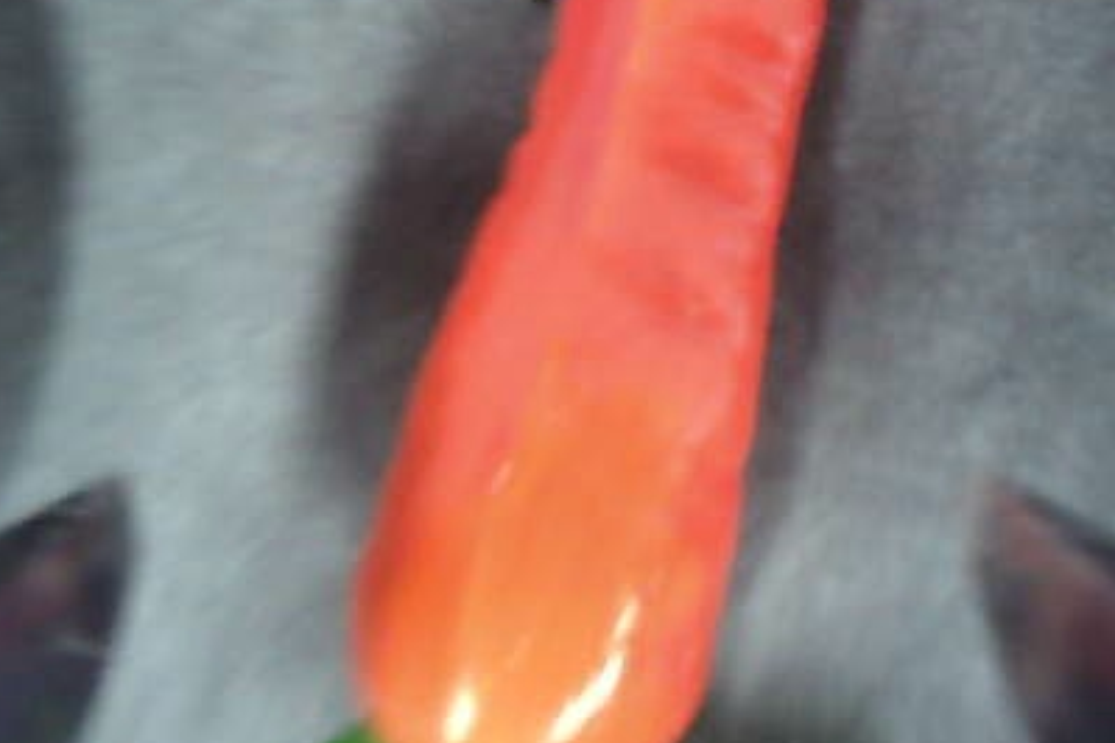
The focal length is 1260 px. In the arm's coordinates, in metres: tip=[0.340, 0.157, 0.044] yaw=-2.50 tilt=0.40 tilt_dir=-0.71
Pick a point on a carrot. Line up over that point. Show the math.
Carrot: pixel (551, 548)
Going straight down, the gripper lands at: (557, 510)
Offset right in the picture ~ 0.000 m
Offset up in the picture ~ -0.004 m
Picture right, in the arm's axes = (cos(yaw), sin(yaw)) = (cos(-2.50), sin(-2.50)) = (-0.801, -0.598)
Picture up, in the arm's axes = (-sin(yaw), cos(yaw)) = (0.598, -0.801)
Move = offset right * picture right + offset up * picture up = 0.000 * (-0.801, -0.598) + (-0.004) * (0.598, -0.801) = (-0.002, 0.003) m
New position = tip + move = (0.340, 0.157) + (-0.002, 0.003) = (0.338, 0.160) m
Distance to move = sqrt((-0.002)**2 + 0.003**2) = 0.004 m
Lined up before the move (within 0.02 m)? 0.004 < 0.02, so yes
